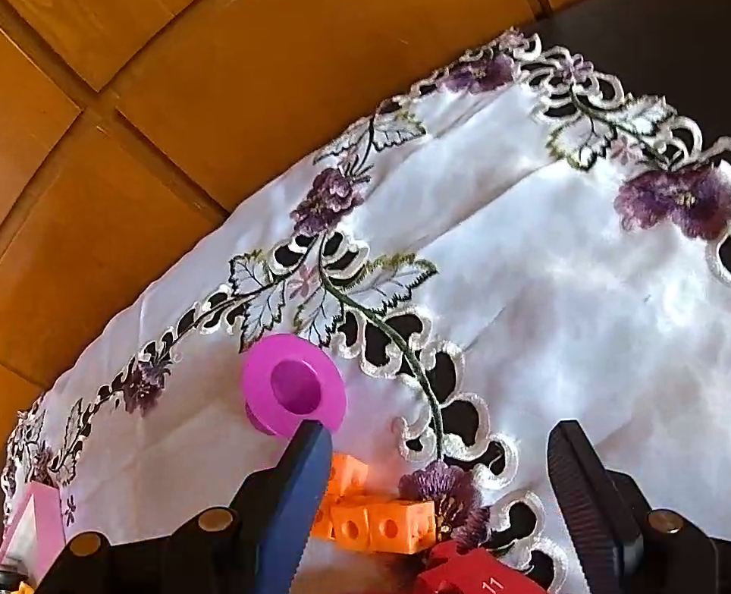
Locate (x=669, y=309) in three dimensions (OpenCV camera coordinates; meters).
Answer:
(0.125, 0.005, 0.163)

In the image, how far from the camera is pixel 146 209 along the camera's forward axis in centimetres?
42.9

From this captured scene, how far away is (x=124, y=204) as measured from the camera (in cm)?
41.7

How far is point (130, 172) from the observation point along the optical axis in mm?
398

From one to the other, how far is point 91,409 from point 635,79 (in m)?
0.519

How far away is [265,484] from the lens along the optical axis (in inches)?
3.67

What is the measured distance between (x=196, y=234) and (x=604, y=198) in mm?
395

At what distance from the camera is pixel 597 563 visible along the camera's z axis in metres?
0.069

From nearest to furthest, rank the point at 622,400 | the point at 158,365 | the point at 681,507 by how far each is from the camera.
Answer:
the point at 681,507, the point at 622,400, the point at 158,365

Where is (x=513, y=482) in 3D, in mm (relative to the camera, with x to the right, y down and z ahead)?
(57, 73, 166)

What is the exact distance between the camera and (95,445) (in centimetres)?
34.9

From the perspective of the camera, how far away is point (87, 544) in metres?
0.070

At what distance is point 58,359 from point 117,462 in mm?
297

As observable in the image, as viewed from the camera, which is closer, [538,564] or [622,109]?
[538,564]

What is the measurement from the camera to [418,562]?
0.169m

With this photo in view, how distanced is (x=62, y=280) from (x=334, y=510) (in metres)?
0.440

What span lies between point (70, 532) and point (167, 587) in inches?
15.11

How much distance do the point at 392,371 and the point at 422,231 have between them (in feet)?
0.275

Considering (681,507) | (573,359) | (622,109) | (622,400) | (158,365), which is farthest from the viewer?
(158,365)

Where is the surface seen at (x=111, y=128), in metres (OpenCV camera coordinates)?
(-0.238, -0.151, 0.363)

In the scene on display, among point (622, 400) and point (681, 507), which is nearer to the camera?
point (681, 507)

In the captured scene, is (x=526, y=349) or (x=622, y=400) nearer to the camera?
(x=622, y=400)

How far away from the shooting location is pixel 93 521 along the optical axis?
304 millimetres
